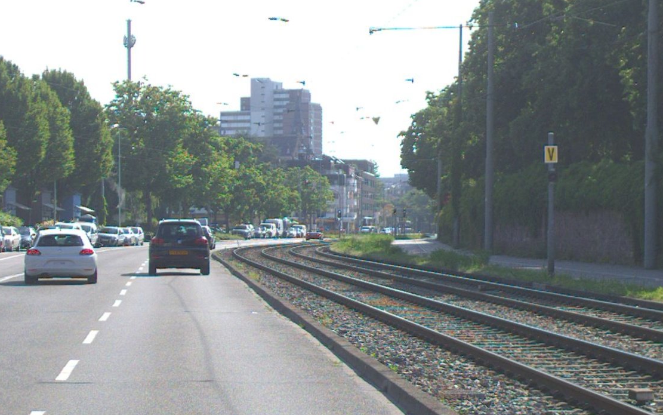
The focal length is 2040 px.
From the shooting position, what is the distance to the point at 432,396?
1687cm

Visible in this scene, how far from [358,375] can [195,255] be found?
128ft

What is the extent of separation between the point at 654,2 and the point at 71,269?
26875mm

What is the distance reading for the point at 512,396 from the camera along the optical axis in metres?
18.0

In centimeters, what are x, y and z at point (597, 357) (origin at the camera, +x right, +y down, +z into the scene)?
(310, 175, 2400)

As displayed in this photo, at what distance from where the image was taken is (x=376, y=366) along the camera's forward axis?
21.4 meters

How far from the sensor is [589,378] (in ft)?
69.1

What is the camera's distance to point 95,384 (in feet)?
62.3

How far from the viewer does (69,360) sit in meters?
21.6

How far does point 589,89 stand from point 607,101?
0.88 metres

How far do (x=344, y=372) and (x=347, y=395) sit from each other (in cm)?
264

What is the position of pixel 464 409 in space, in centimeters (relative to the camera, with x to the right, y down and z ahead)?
(101, 153, 1566)

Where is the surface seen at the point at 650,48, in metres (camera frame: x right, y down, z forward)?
(10.45, -5.18, 67.65)

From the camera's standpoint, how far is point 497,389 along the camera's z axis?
1834cm

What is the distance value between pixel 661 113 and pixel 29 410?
55.8 metres

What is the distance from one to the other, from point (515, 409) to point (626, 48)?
53.6m

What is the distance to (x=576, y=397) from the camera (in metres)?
18.0

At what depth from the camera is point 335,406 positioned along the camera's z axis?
1695cm
